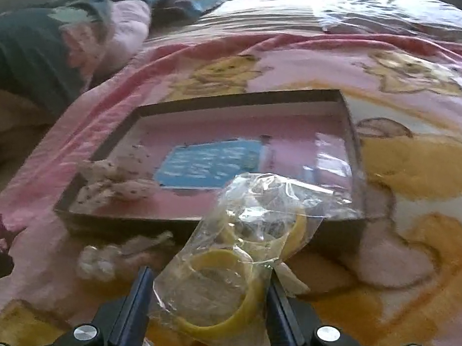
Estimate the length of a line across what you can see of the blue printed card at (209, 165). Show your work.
Real size: about 12.2 cm
Endpoints: (156, 171), (259, 160)
Size in pixels = sqrt((259 - 156)^2 + (171 - 160)^2) = 104 px
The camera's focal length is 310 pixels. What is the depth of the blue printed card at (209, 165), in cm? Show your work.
Distance = focal length * real size / size in pixels = 310 * 12.2 / 104 = 36.4 cm
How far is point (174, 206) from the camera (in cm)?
31.2
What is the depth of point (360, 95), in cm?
39.4
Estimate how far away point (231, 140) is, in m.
0.375
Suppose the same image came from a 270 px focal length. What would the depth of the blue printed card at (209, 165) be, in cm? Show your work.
Distance = focal length * real size / size in pixels = 270 * 12.2 / 104 = 31.7 cm
